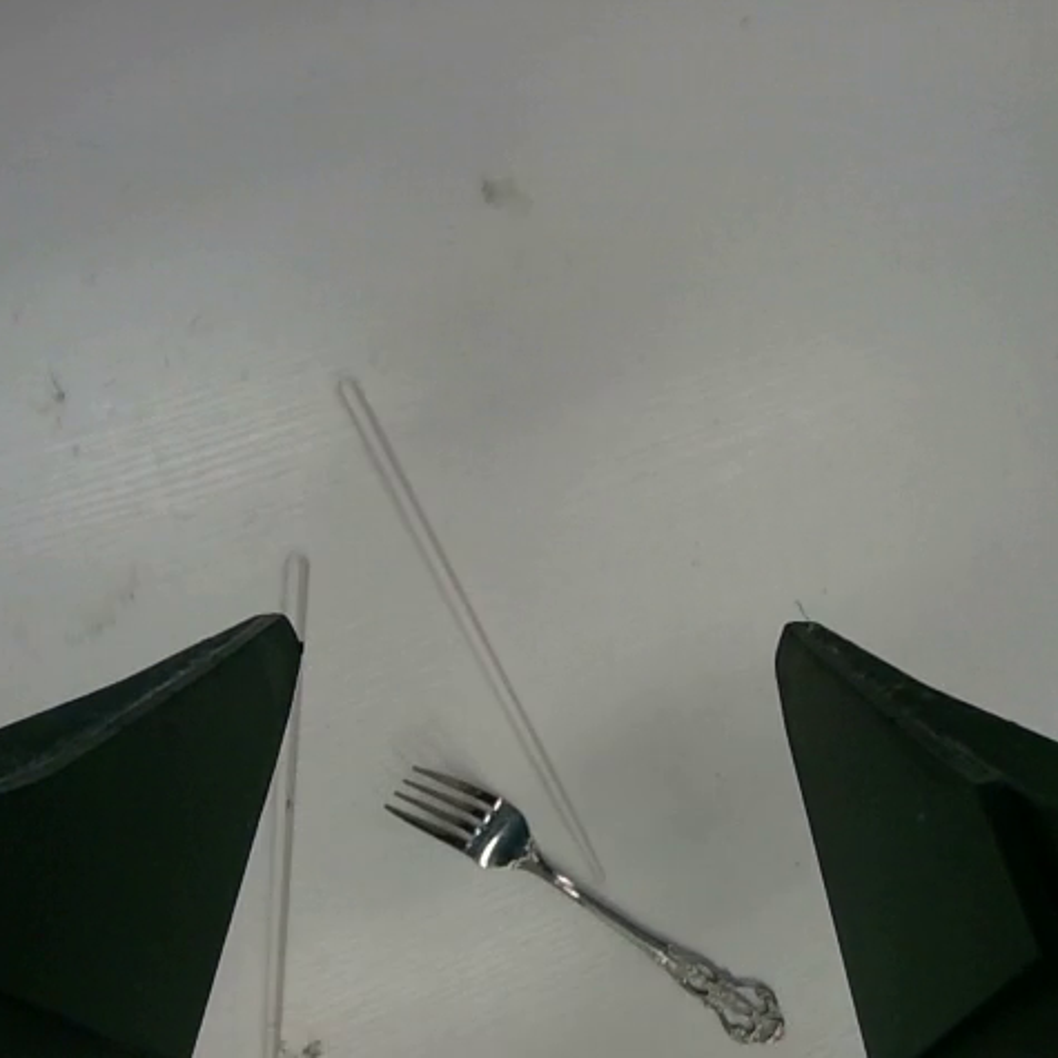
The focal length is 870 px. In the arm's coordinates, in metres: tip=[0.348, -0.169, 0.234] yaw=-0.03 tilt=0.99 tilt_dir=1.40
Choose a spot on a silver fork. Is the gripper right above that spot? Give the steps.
Silver fork: at (453, 811)
Going straight down, the gripper lands at: (455, 626)
Error right in the picture ≈ 0.000 m
Error up in the picture ≈ -0.075 m
Picture right, in the arm's axes = (cos(yaw), sin(yaw)) = (cos(-0.03), sin(-0.03)) = (1.000, -0.030)
Picture up, in the arm's axes = (-sin(yaw), cos(yaw)) = (0.030, 1.000)
Move = error right × picture right + error up × picture up = 0.000 × (1.000, -0.030) + (-0.075) × (0.030, 1.000) = (-0.002, -0.075) m
Goal = tip + move = (0.348, -0.169) + (-0.002, -0.075) = (0.346, -0.244) m
Length of the move = √((-0.002)² + (-0.075)²) = 0.075 m
Lined up (within 0.02 m)? 0.075 ≥ 0.02, so no
